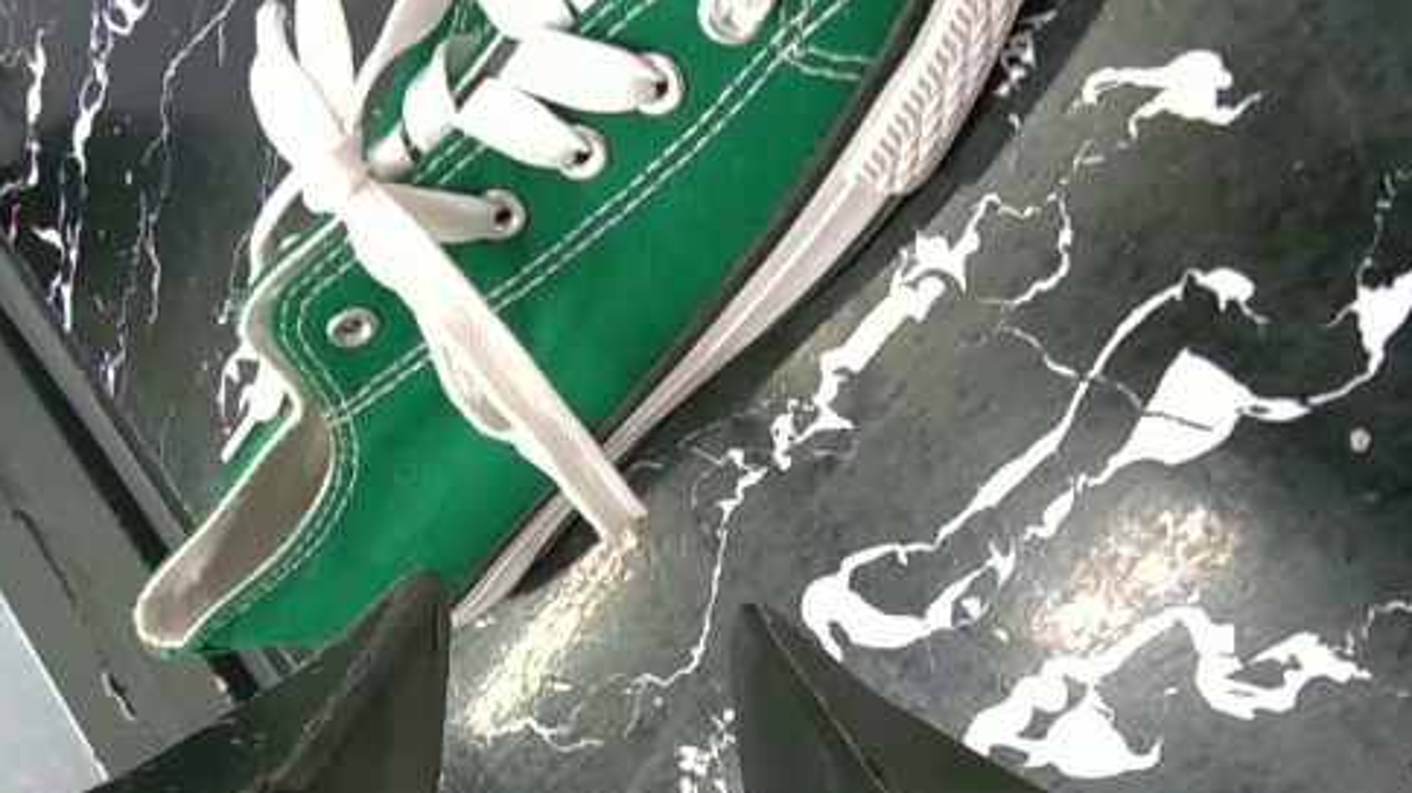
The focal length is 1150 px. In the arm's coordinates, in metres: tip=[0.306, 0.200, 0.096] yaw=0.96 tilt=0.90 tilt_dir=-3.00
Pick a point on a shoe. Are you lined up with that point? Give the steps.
Shoe: at (707, 4)
Going straight down, the gripper lands at: (886, 485)
Error right in the image ≈ -0.007 m
Error up in the image ≈ 0.080 m
Image right, in the arm's axes = (cos(yaw), sin(yaw)) = (cos(0.96), sin(0.96)) = (0.574, 0.819)
Image up, in the arm's axes = (-sin(yaw), cos(yaw)) = (-0.819, 0.574)
Move = error right * image right + error up * image up = -0.007 * (0.574, 0.819) + 0.080 * (-0.819, 0.574) = (-0.070, 0.040) m
Target = tip + move = (0.306, 0.200) + (-0.070, 0.040) = (0.236, 0.240) m
Length of the move = sqrt((-0.070)^2 + 0.040^2) = 0.081 m
Lined up (within 0.02 m)? 0.081 >= 0.02, so no
